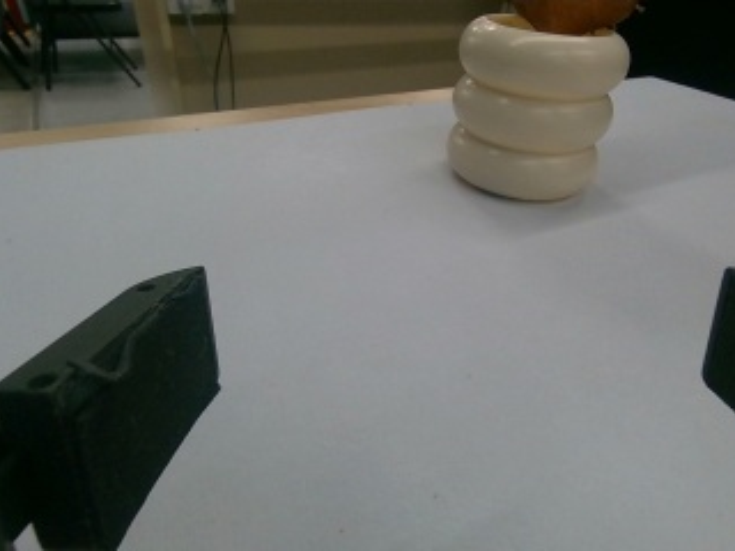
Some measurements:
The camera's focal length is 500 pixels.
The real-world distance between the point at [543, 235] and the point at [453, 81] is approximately 160cm.
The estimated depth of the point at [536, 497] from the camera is 15cm.
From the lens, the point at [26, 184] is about 32cm away.
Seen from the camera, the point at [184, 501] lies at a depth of 15cm.
